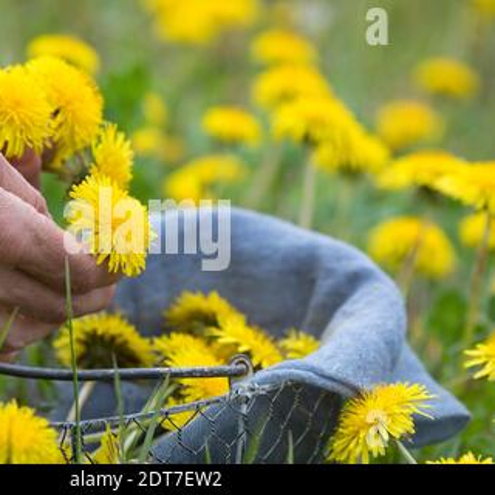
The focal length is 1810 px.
In camera coordinates, the blue cloth liner at (279,305) has a depth of 104.6 cm.
In camera coordinates, the bunch of picked dandelions at (71,147) has a depth of 94.2 cm.
In camera coordinates, the wire basket at (174,429) has a depth of 87.4 cm.
In camera coordinates, point (85,348) has a depth of 97.9 cm.
In camera coordinates, point (218,229) has a depth of 105.0 cm.
In camera coordinates, point (273,379) has a depth of 85.2 cm.
